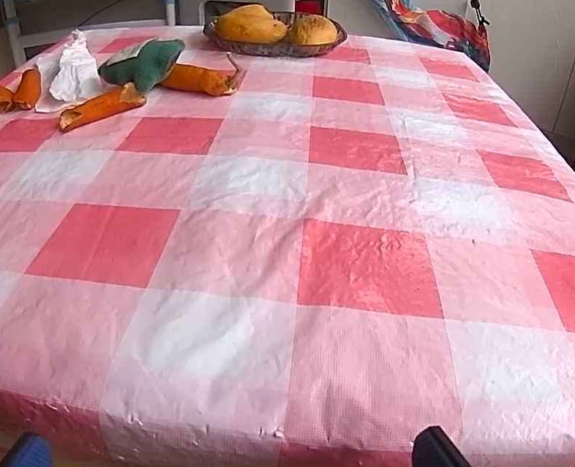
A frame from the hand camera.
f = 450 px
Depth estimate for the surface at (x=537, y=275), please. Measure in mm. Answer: Around 184 millimeters.
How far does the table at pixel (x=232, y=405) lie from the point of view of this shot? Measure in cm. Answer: Roughly 12.4 centimeters.
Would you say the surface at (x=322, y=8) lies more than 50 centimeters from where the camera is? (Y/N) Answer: Y
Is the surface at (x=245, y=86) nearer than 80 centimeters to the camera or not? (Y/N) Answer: Y
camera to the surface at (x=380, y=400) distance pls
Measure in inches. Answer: Looks like 5.1 inches.
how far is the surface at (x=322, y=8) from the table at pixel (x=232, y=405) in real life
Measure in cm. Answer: About 127.3 centimeters apart.
